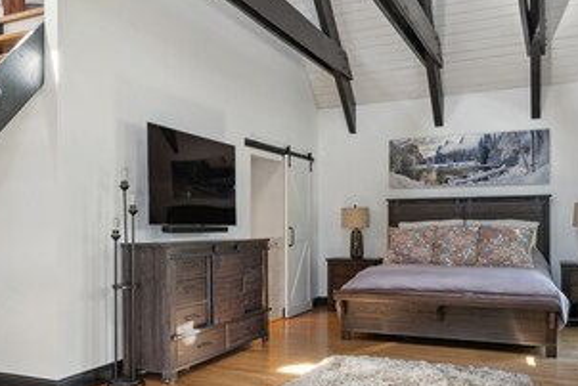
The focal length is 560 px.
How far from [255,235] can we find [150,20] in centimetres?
292

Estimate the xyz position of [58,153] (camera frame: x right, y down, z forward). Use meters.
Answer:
(-1.48, -0.24, 3.52)

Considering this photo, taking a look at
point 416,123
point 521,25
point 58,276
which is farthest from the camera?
point 416,123

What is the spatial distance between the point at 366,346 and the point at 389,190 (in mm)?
2918

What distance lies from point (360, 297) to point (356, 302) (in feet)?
0.31

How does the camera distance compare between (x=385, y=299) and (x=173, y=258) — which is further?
(x=385, y=299)

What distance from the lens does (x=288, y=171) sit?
22.3 ft

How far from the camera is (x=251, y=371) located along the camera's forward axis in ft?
13.7

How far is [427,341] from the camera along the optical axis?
525 centimetres

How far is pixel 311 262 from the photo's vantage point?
7.52 meters

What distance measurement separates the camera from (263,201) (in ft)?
22.1

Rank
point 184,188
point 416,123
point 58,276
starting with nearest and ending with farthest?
1. point 58,276
2. point 184,188
3. point 416,123

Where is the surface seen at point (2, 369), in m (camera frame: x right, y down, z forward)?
(-1.93, 1.20, 3.58)

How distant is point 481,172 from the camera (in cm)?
712

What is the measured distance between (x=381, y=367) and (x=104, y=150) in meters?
2.60

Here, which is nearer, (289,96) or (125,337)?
(125,337)

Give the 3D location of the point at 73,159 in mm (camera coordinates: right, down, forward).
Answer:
(-1432, -214, 3646)

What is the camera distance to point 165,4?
184 inches

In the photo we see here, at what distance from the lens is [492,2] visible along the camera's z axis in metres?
6.17

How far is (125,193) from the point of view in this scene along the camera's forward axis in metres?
4.10

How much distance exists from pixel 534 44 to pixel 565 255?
2.45 meters

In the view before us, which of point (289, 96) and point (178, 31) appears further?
point (289, 96)

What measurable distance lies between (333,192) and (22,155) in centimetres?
483
